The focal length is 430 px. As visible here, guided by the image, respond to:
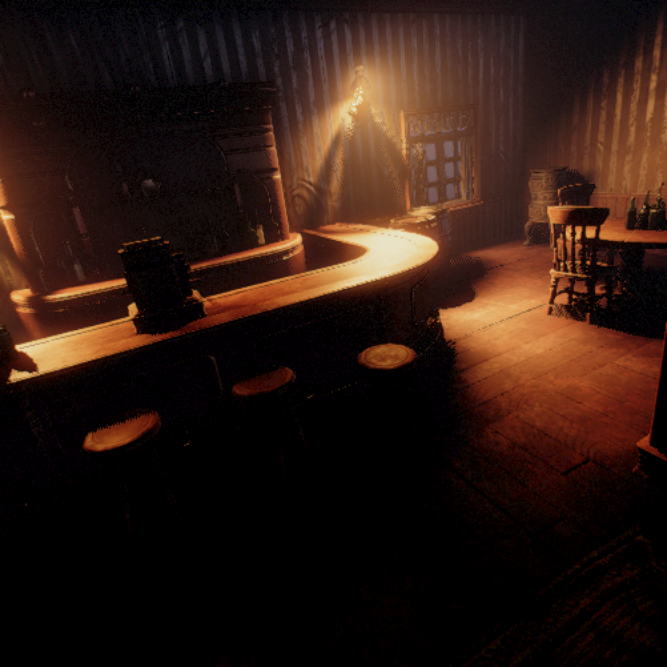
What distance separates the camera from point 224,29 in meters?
4.92

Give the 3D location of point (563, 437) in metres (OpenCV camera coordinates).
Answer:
(1.58, 0.70, 2.95)

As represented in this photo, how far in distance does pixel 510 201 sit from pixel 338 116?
3841 mm

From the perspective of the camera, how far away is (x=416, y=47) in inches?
239

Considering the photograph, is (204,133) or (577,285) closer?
(204,133)

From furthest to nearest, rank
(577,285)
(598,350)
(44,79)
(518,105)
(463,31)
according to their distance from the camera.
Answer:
(518,105), (463,31), (577,285), (44,79), (598,350)

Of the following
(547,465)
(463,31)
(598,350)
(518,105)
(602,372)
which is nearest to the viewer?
(547,465)

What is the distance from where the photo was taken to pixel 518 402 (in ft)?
11.0

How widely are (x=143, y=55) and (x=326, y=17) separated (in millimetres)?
2433

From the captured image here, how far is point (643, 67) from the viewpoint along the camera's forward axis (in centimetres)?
558

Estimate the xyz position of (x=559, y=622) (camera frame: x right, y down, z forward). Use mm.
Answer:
(961, 1216, 1882)

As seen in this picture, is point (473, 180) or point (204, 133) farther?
point (473, 180)

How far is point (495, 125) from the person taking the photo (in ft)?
23.6

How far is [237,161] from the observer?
16.7 feet

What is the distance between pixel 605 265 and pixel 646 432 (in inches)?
89.4

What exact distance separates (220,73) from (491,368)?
466 cm

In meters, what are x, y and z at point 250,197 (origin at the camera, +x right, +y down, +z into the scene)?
(-1.11, -1.84, 5.64)

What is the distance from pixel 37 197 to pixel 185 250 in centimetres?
164

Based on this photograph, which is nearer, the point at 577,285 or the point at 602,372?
the point at 602,372

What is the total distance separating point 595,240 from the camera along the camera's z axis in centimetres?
408

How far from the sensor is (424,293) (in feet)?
13.5

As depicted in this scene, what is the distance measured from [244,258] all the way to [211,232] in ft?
1.88

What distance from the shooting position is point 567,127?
6756 mm
